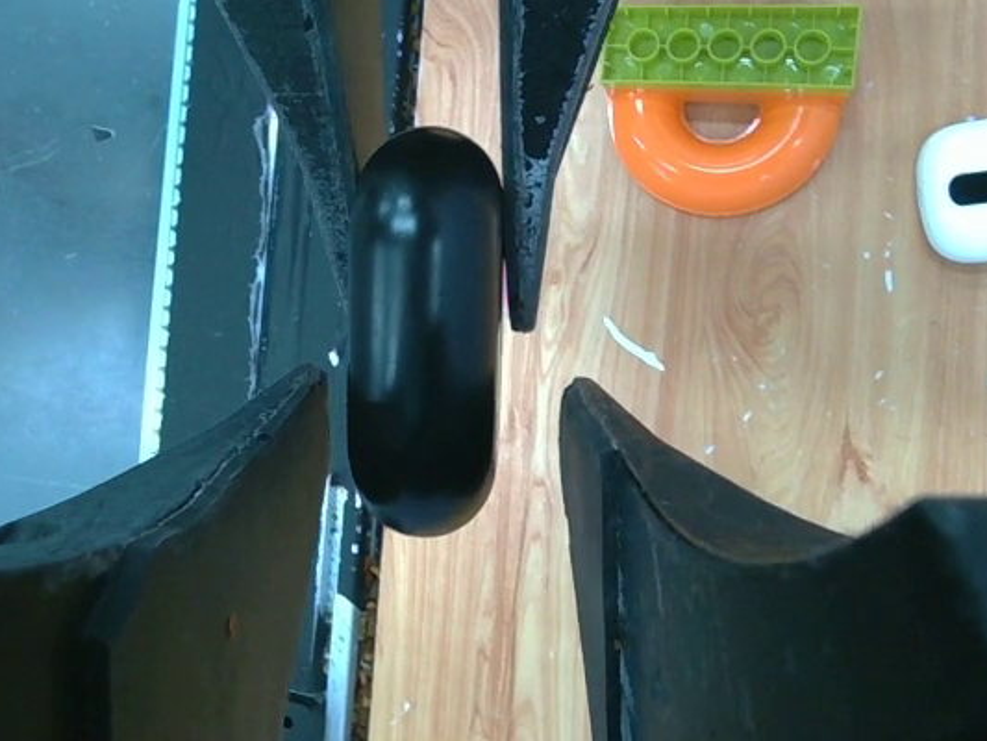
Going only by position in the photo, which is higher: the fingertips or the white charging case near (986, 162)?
the white charging case near (986, 162)
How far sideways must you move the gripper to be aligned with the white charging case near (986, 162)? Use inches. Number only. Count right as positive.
+7.7
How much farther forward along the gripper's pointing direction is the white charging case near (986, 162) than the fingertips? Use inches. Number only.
5.6
